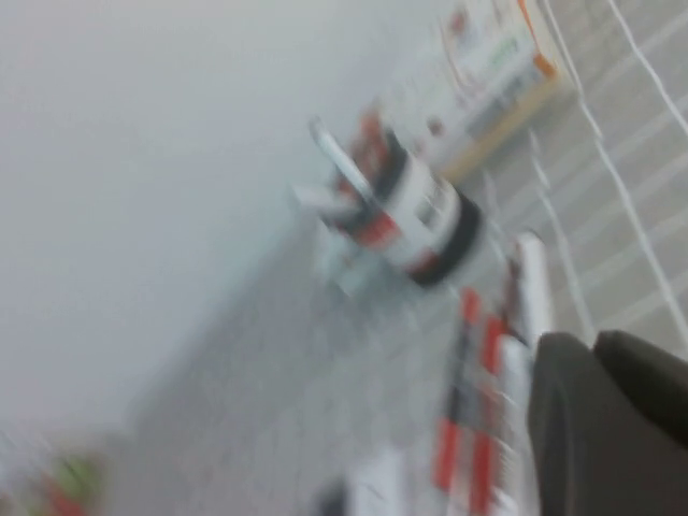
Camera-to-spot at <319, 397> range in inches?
23.9
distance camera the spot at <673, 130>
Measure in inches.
15.1
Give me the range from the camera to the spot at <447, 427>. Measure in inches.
16.7
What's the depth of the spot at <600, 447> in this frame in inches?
2.9
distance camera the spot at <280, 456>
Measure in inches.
24.3
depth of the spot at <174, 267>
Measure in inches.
34.1
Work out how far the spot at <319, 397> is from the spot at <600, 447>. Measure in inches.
21.5
